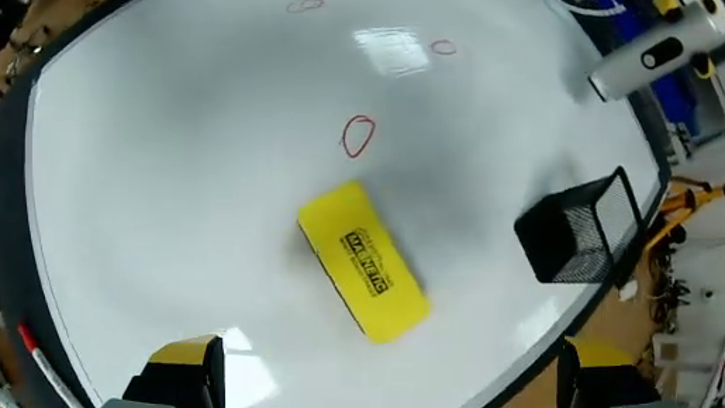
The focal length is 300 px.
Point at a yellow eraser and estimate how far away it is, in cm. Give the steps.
Location: (351, 242)
Edge pixels: (324, 195), (403, 333)
Size in the image = √((403 − 324)² + (333 − 195)²) = 159 px
Actual size ≈ 10.9 cm
Distance = focal length × actual size / size in the image = 300 × 10.9 / 159 = 20.6 cm
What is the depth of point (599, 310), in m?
0.349
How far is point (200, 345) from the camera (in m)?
0.076
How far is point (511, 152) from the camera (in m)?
0.281
